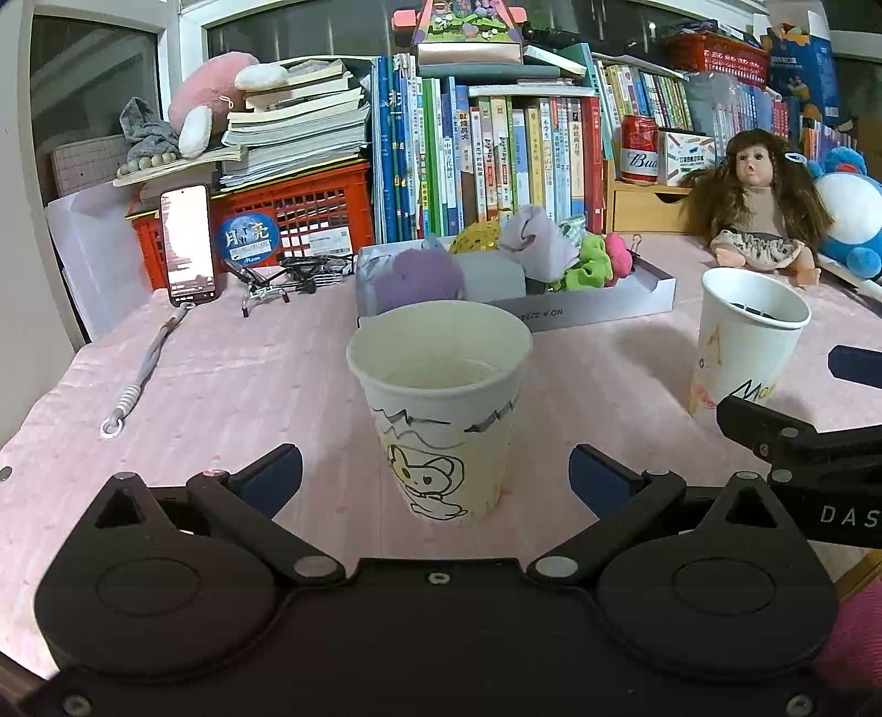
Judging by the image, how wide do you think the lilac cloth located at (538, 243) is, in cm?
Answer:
7.2
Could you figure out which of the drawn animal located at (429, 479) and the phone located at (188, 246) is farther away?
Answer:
phone
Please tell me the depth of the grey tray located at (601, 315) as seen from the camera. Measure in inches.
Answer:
13.7
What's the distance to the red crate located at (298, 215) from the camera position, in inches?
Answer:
21.2
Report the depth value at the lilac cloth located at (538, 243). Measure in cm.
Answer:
34.2
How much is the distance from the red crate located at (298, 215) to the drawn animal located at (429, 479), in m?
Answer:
0.483
